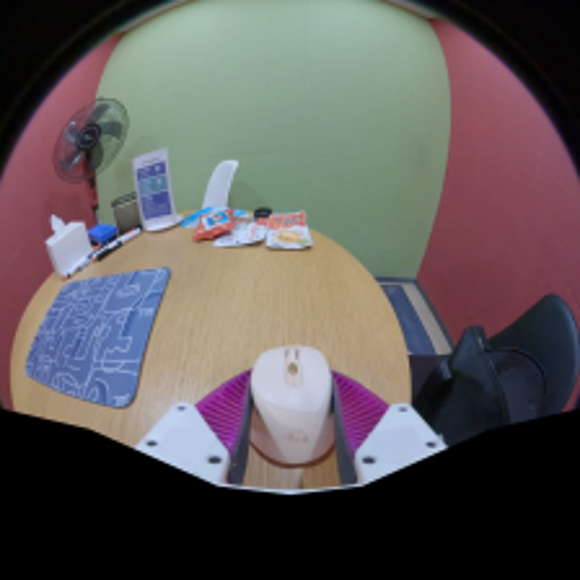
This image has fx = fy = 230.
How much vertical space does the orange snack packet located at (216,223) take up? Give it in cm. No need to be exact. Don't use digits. three centimetres
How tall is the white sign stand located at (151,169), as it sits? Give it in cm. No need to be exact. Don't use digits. nineteen centimetres
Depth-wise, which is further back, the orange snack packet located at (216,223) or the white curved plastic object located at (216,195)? the white curved plastic object
